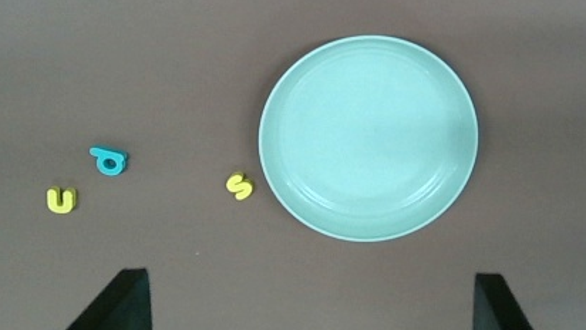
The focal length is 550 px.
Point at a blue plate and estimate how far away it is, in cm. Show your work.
Position in the image: (367, 132)
Edge pixels: (259, 138), (477, 138)
Size in pixels = 477 - 259 = 218 px
Physical size ~ 19.7 cm
Depth = focal length * physical size / size in pixels = 550 * 19.7 / 218 = 49.7 cm
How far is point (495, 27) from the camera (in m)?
0.497
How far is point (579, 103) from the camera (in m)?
0.516
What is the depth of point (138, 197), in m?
0.523
